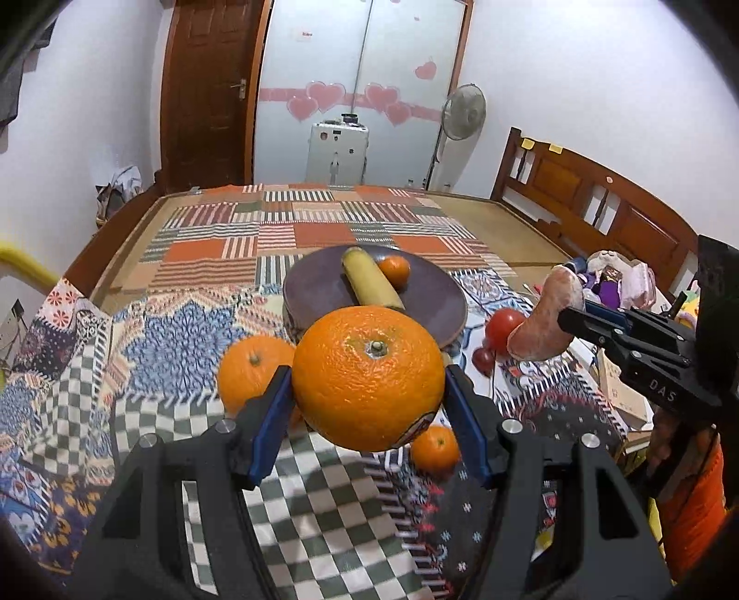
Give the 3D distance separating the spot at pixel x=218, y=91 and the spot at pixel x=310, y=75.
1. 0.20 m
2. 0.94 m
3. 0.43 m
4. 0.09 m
2. 0.94 m

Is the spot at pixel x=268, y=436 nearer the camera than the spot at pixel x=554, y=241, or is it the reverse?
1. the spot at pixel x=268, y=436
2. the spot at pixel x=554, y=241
1. the spot at pixel x=268, y=436

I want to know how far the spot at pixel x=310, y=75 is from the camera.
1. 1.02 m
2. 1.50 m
2. 1.50 m

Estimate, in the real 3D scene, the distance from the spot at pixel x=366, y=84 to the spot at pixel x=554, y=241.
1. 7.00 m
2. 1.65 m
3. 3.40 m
2. 1.65 m

